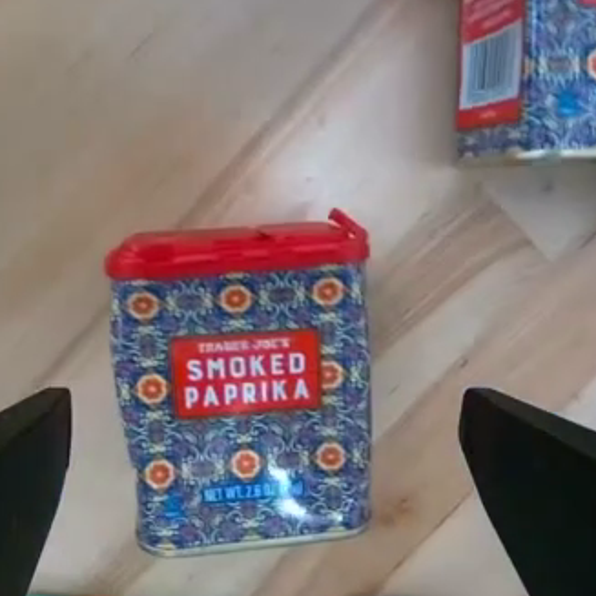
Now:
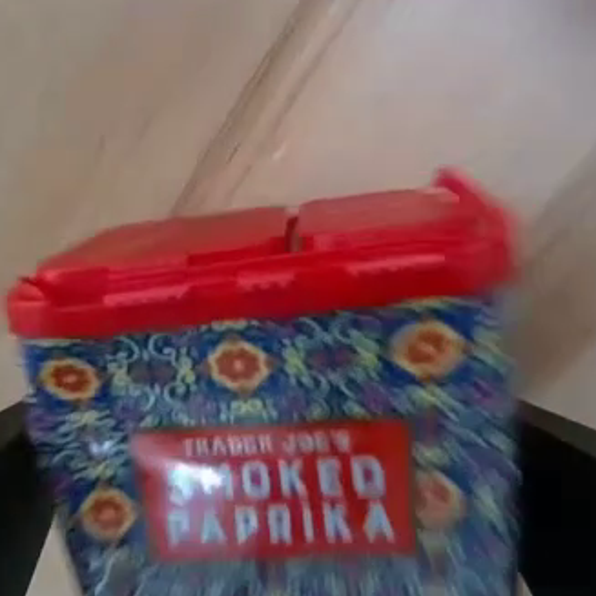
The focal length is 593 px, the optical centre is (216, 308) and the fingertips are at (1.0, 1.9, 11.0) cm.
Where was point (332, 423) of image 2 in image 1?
[279, 332]
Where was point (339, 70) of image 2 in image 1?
[281, 165]
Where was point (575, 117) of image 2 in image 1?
[404, 205]
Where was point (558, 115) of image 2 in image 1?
[396, 202]
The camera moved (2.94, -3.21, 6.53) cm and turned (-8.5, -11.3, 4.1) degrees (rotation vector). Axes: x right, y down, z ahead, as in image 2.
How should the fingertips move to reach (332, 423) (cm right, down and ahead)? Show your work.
Match in image 1: (279, 332)
Lens distortion: small
With the camera's turn undone = (279, 332) rotated by (8.5, 11.3, -4.1) degrees = (401, 234)
Parallax in y = 234 − 423 = -189 px
Pixels from centre = 234 − 308 = -74 px
Depth = (focal length × move down − pixels from centre × move ahead) ÷ parallax = (593 × (-3.21) − (-74) × 6.53) ÷ (-189) = (-1903.53 − (-483.22)) ÷ (-189) = -1420.31 ÷ (-189) = 7.5 cm
Right of the camera = (x − centre x) × depth ÷ focal length = (332 − 216) × 7.5 ÷ 593 = 1.5 cm
Down from the camera = (y − centre y) × depth ÷ focal length = (423 − 308) × 7.5 ÷ 593 = 1.5 cm
From the fingertips = (right, down, depth) − fingertips = (1.5, 1.5, 7.5) − (1.0, 1.9, 11.0) = (0.5, -0.4, -3.5) cm
Would the fingertips close on that exact spot? maybe
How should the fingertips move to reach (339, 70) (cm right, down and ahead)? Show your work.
Match in image 1: (281, 165)
Lens distortion: small
With the camera's turn undone = (281, 165) rotated by (8.5, 11.3, -4.1) degrees = (395, 50)
Parallax in x = 395 − 339 = 56 px
Pixels from centre = 395 − 216 = 179 px
Depth = (focal length × move right − pixels from centre × move ahead) ÷ parallax = (593 × 2.94 − 179 × 6.53) ÷ 56 = (1743.42 − 1168.87) ÷ 56 = 574.55 ÷ 56 = 10.3 cm
Right of the camera = (x − centre x) × depth ÷ focal length = (339 − 216) × 10.3 ÷ 593 = 2.1 cm
Down from the camera = (y − centre y) × depth ÷ focal length = (70 − 308) × 10.3 ÷ 593 = -4.1 cm
From the fingertips = (right, down, depth) − fingertips = (2.1, -4.1, 10.3) − (1.0, 1.9, 11.0) = (1.1, -6.0, -0.7) cm
Would the fingertips close on that exact spot? no
